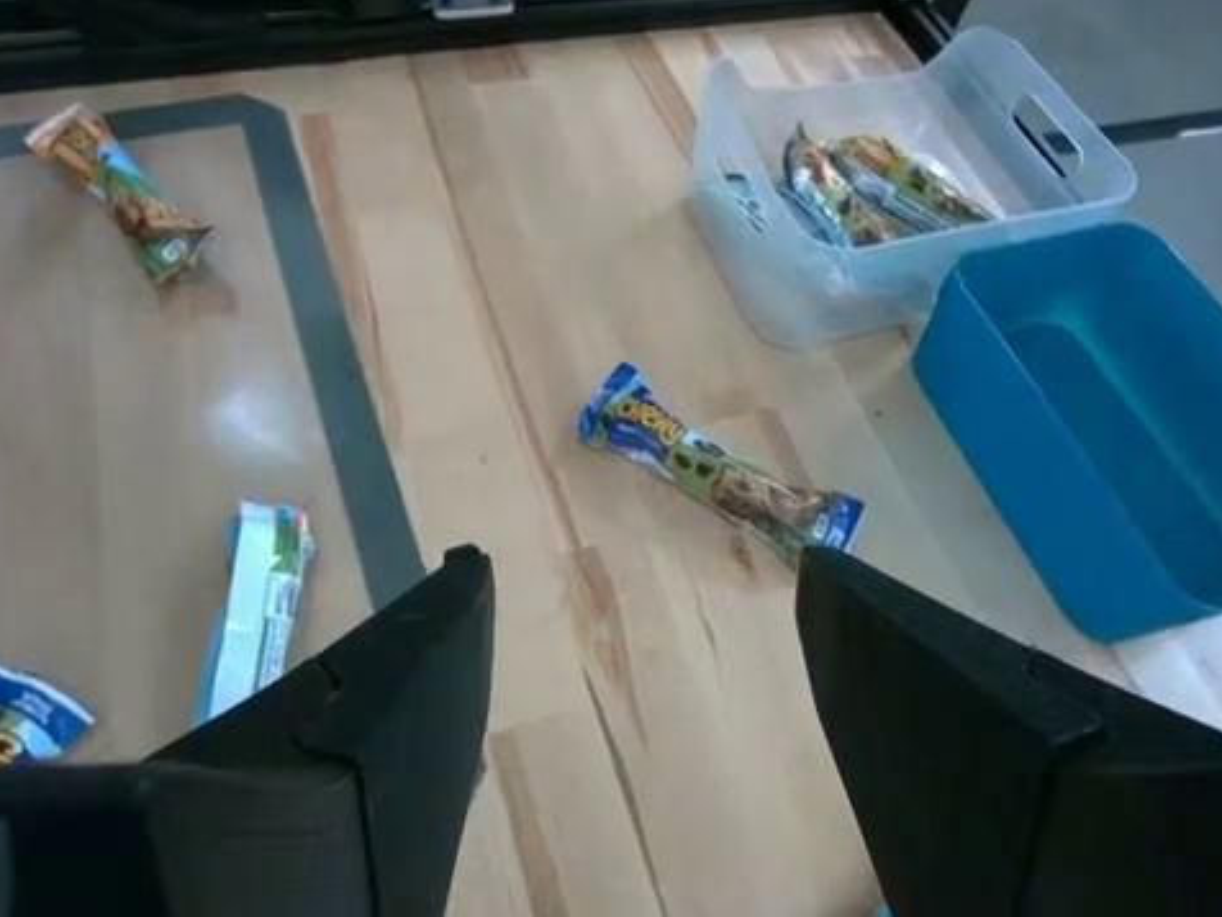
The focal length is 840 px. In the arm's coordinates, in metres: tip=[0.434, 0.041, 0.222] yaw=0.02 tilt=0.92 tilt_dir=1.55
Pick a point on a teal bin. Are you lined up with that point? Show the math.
Teal bin: pixel (1182, 489)
Where the gripper would land, going straight down: (581, 840)
Gap right in the image: about 0.303 m
Gap up in the image: about 0.164 m
Image right, in the arm's axes = (cos(yaw), sin(yaw)) = (cos(0.02), sin(0.02)) = (1.000, 0.020)
Image up, in the arm's axes = (-sin(yaw), cos(yaw)) = (-0.020, 1.000)
Move = gap right * image right + gap up * image up = 0.303 * (1.000, 0.020) + 0.164 * (-0.020, 1.000) = (0.300, 0.170) m
New position = tip + move = (0.434, 0.041) + (0.300, 0.170) = (0.734, 0.211) m
Length of the move = sqrt(0.300^2 + 0.170^2) = 0.345 m
Lined up (within 0.02 m)? 0.345 >= 0.02, so no
